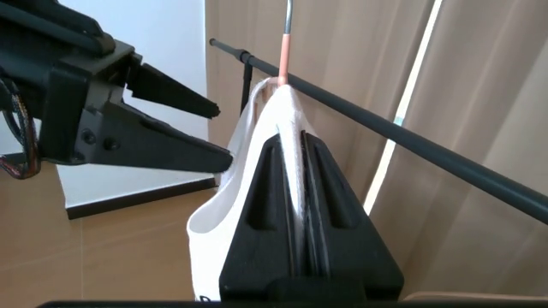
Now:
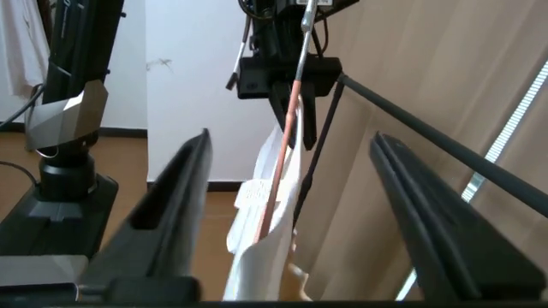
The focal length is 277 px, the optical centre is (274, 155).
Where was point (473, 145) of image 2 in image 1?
[384, 111]
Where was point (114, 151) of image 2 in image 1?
[18, 181]
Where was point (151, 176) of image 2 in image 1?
[71, 202]
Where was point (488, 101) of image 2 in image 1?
[390, 67]
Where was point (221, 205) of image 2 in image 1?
[161, 215]
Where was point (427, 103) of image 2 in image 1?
[339, 76]
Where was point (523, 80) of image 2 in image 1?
[414, 45]
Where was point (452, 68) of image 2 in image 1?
[355, 40]
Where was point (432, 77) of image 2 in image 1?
[340, 51]
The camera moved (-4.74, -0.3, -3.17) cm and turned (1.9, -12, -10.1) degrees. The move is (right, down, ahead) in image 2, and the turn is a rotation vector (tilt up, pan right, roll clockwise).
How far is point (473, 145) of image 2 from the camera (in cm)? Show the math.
In image 1: (384, 111)
Lens distortion: small
Corrected for the turn = (384, 111) rotated by (-1.9, 12, 10.1) degrees = (464, 143)
Disparity in x = 464 - 473 = -9 px, too small to triangulate
Depth by eye ≈ 65.0 cm
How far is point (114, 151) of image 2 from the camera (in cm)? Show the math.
In image 1: (18, 181)
Lens distortion: too large to triangulate
Depth by eye ≈ 211.0 cm
